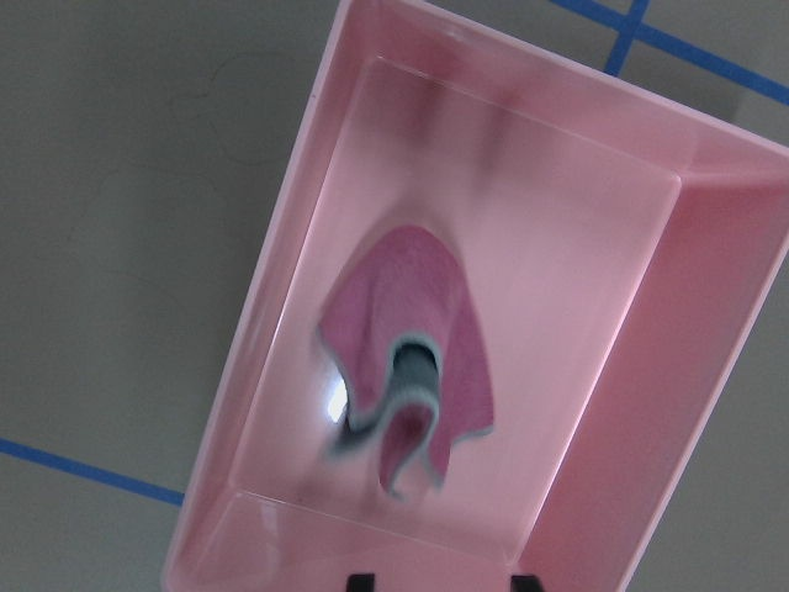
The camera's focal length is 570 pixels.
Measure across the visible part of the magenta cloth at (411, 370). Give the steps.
True span: about 16.9 cm
Endpoints: (375, 245), (443, 477)
Span in the image = sqrt((443 - 375)^2 + (477 - 245)^2) = 242 px
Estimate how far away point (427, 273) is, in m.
0.360
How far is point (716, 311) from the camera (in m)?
0.311
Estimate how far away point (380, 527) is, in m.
0.408
